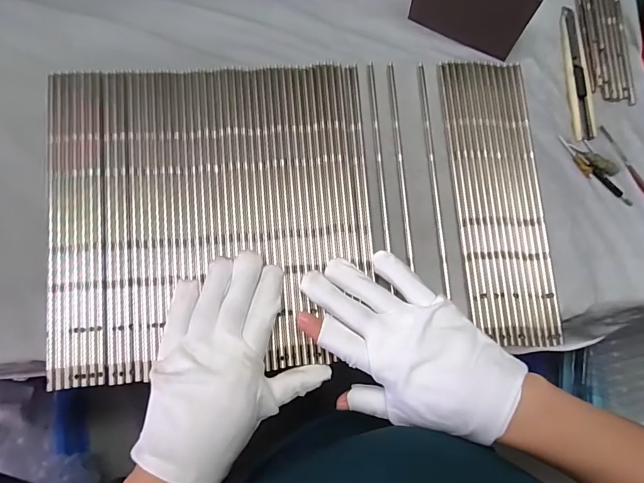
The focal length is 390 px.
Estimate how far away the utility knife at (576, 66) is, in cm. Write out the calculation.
Opposite edges: (569, 8), (586, 142)
Real span across the line of sight ≈ 12.5 cm
Span in the image = √((586 − 569)² + (142 − 8)²) = 135 px
Depth = focal length × real span / span in the image = 390 × 12.5 / 135 = 36.1 cm
